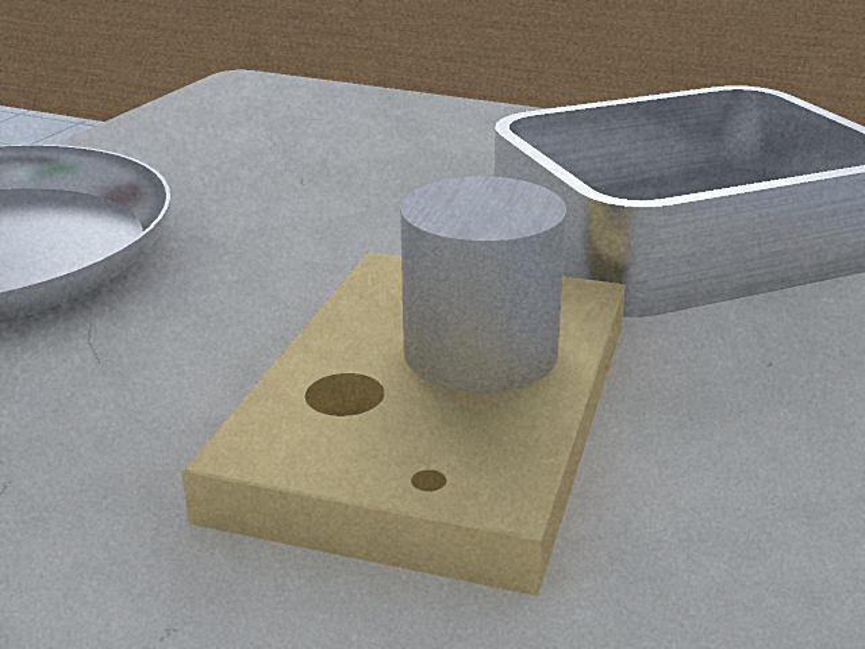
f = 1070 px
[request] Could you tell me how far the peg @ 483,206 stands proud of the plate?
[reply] 4.0 cm
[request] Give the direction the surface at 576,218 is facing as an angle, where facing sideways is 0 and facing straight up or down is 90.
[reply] 0°
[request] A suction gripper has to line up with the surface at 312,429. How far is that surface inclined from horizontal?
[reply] 0°
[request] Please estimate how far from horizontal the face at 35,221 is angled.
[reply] 0°
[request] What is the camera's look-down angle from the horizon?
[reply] 29°
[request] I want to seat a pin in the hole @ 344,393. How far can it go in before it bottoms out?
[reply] 1.1 cm
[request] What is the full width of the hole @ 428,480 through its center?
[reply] 0.7 cm
